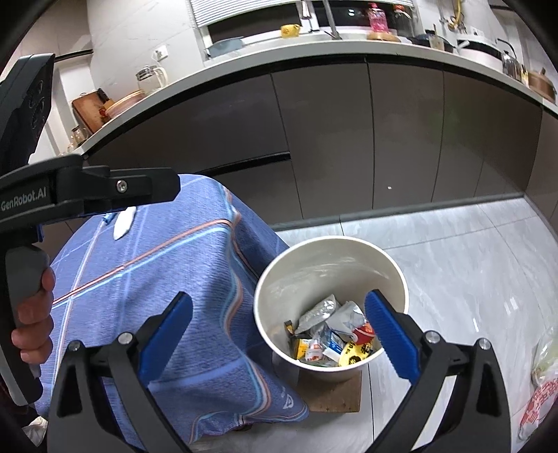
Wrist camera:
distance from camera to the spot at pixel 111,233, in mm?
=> Close to 309 millimeters.
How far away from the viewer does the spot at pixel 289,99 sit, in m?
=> The camera is 0.633 meters from the spot at pixel 289,99.
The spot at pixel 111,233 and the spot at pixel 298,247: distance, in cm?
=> About 34.1 centimeters, straight-line.
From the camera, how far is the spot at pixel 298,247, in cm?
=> 31.6 centimeters or so.
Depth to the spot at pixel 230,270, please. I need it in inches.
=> About 8.6 inches.
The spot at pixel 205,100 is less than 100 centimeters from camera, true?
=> yes
